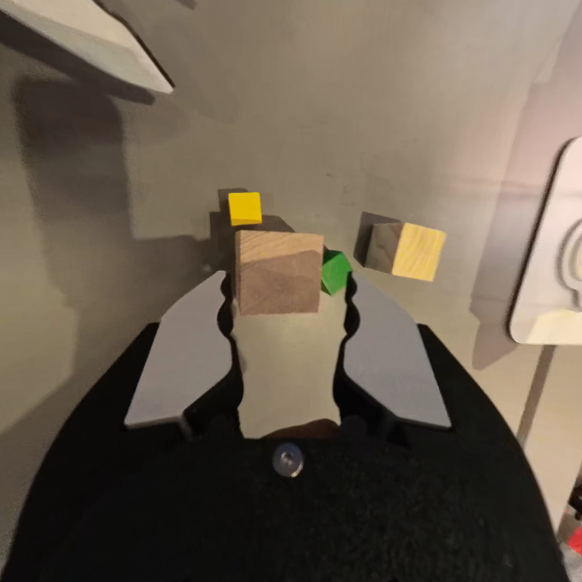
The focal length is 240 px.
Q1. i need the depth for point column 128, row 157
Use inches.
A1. Maybe 6.1 inches.

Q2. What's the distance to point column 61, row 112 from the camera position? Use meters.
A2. Approximately 0.142 meters.

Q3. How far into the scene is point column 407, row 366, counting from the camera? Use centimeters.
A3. About 7.4 centimeters from the camera.

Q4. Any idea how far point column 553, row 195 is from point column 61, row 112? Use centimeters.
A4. The distance is about 42.0 centimeters.

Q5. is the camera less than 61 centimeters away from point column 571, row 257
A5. Yes

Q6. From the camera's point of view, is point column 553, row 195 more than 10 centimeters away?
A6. Yes

